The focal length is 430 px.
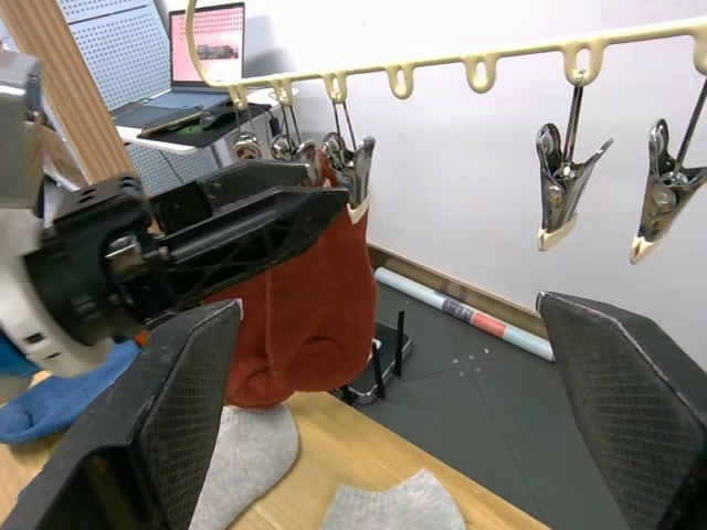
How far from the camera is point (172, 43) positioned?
4.457 ft

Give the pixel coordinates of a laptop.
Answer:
[211,45]

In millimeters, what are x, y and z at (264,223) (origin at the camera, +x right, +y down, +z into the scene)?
(-32, -14, 156)

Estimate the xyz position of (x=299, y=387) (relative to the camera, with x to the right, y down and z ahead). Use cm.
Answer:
(-3.8, 8.8, 30.2)

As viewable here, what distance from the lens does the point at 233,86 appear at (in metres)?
0.249

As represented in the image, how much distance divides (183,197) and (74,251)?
0.161 feet

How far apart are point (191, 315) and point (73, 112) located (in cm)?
43.4

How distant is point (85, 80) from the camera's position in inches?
16.14

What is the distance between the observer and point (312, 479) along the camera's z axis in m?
0.311

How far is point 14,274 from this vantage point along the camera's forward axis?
0.137 meters

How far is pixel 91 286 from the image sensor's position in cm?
14.8

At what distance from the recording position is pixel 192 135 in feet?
3.473

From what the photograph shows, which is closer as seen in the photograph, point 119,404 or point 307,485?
point 119,404

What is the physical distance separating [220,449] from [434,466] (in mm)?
162

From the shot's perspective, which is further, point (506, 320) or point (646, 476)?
point (506, 320)

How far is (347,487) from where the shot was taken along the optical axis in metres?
0.301

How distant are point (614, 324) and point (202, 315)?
0.256 ft

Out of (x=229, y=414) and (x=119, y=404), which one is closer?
(x=119, y=404)
